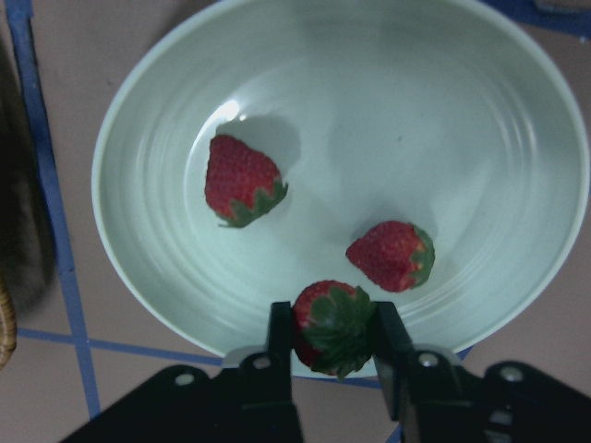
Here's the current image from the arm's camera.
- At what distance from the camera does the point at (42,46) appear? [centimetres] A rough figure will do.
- 16 cm
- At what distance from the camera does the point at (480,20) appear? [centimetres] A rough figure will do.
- 13 cm
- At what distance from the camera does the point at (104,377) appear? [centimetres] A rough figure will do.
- 30 cm
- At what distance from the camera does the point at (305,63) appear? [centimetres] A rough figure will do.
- 15 cm
